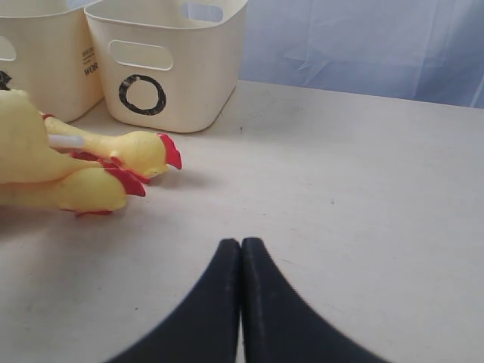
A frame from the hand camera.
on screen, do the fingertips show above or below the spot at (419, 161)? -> below
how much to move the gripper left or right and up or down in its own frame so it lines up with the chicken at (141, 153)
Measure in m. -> left 0.102, then down 0.054
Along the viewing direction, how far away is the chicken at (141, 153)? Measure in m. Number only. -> 0.396
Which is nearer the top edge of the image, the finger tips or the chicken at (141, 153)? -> the chicken at (141, 153)
